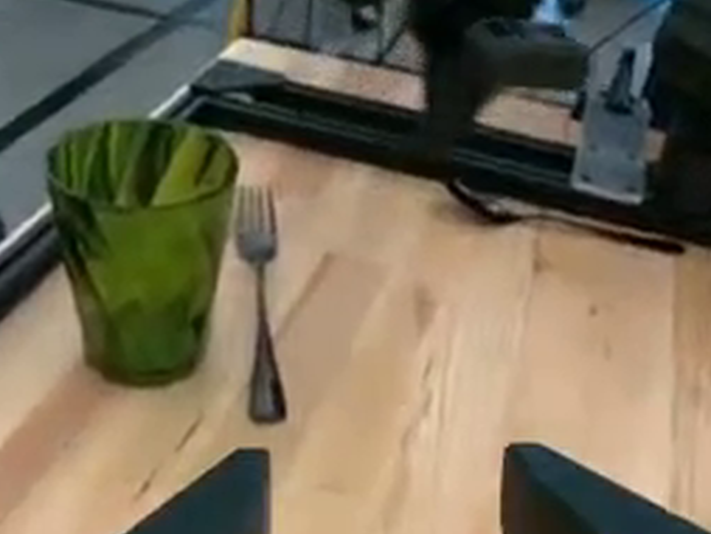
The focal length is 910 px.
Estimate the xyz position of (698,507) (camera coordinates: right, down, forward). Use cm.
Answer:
(16.9, 11.9, 44.9)

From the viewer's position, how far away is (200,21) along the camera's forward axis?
299.1 centimetres

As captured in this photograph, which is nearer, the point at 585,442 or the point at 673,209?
the point at 585,442

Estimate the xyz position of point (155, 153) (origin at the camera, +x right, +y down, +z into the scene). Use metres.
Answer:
(-0.102, -0.058, 0.467)

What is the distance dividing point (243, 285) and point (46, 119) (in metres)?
1.946

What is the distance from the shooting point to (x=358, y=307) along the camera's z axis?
1.798 ft

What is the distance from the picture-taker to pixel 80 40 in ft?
9.009

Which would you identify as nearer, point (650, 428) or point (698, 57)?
point (650, 428)

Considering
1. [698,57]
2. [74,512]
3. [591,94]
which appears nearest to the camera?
[74,512]

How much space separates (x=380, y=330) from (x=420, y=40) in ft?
0.535

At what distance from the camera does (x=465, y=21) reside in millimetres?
458

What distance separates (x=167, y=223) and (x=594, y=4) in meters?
3.404

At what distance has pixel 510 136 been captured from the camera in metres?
0.736

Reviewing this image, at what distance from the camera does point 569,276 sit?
60.5 cm

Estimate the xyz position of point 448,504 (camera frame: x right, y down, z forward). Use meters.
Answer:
(0.044, 0.114, 0.430)

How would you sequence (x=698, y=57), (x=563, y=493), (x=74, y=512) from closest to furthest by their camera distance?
(x=563, y=493)
(x=74, y=512)
(x=698, y=57)

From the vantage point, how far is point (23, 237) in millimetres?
541

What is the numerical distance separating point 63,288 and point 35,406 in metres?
0.099

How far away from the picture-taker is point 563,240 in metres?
0.642

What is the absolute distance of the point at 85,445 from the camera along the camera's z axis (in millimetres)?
432

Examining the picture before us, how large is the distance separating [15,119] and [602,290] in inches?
79.44

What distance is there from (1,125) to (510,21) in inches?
80.79

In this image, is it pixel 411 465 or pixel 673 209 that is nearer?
pixel 411 465
